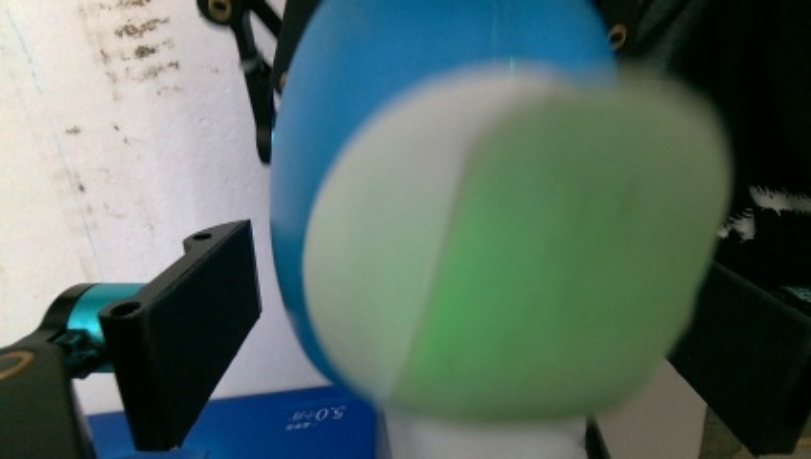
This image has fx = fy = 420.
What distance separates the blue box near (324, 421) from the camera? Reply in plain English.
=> By my estimate, the blue box near (324, 421) is 0.239 metres from the camera.
